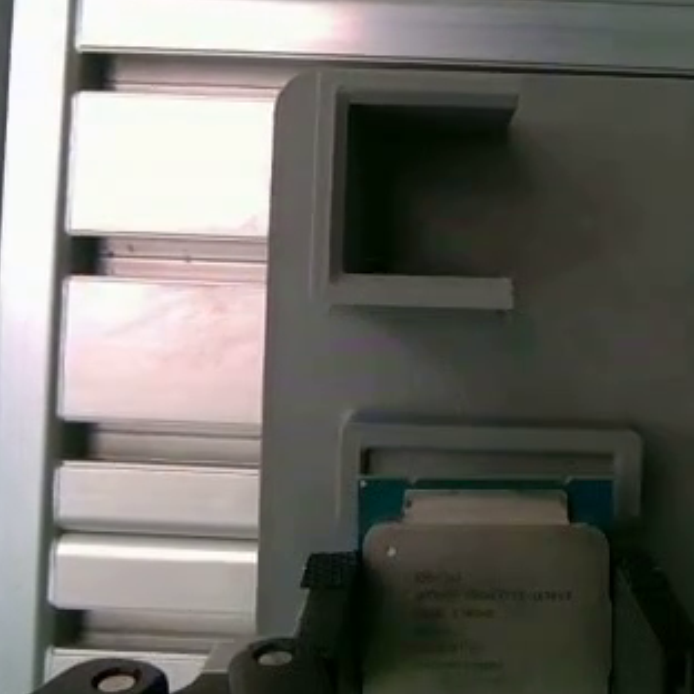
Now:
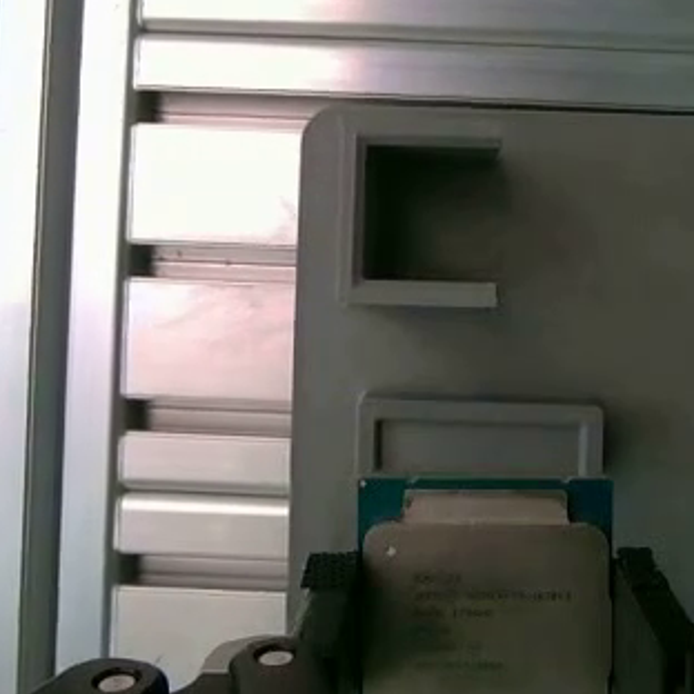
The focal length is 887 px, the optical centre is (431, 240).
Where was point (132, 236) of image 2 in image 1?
[72, 227]
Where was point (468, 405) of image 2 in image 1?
[476, 431]
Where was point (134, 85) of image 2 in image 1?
[77, 46]
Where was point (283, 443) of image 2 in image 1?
[251, 475]
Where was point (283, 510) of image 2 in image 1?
[250, 555]
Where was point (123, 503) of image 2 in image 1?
[59, 548]
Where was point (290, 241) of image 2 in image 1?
[261, 231]
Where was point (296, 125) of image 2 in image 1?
[270, 93]
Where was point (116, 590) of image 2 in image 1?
[50, 652]
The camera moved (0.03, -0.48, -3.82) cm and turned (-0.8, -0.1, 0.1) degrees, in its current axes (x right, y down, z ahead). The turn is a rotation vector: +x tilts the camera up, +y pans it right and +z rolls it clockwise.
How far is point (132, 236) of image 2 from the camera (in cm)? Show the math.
Same point in image 1: (72, 227)
Lens distortion: small
Corrected for the turn = (72, 227) rotated by (0.8, 0.1, -0.1) degrees = (74, 215)
Disparity in x = 74 - 132 = -58 px
Pixels from centre = 74 - 431 = -357 px
Depth = (focal length * move right - pixels from centre * move ahead) / disparity = (887 * 0.03 - (-357) * (-3.82)) / (-58) = (26.61 - 1363.74) / (-58) = -1337.13 / (-58) = 23.1 cm
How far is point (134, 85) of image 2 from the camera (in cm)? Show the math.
Same point in image 1: (77, 46)
Lens distortion: small
Corrected for the turn = (77, 46) rotated by (0.8, 0.1, -0.1) degrees = (77, 34)
Disparity in x = 77 - 134 = -57 px
Pixels from centre = 77 - 431 = -354 px
Depth = (focal length * move right - pixels from centre * move ahead) / disparity = (887 * 0.03 - (-354) * (-3.82)) / (-57) = (26.61 - 1352.28) / (-57) = -1325.67 / (-57) = 23.3 cm
